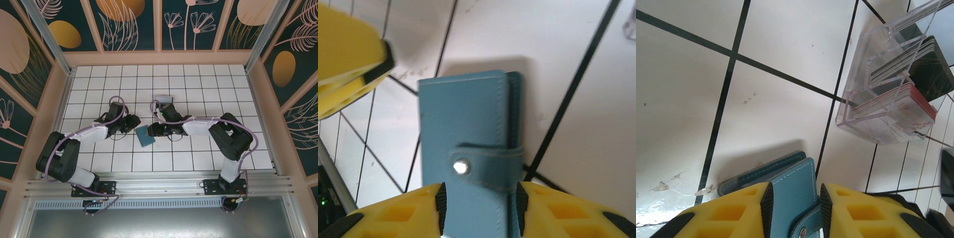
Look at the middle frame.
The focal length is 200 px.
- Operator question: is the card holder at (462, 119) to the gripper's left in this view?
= yes
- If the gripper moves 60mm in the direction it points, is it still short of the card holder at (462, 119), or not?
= no
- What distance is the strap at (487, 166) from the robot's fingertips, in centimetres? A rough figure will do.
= 2
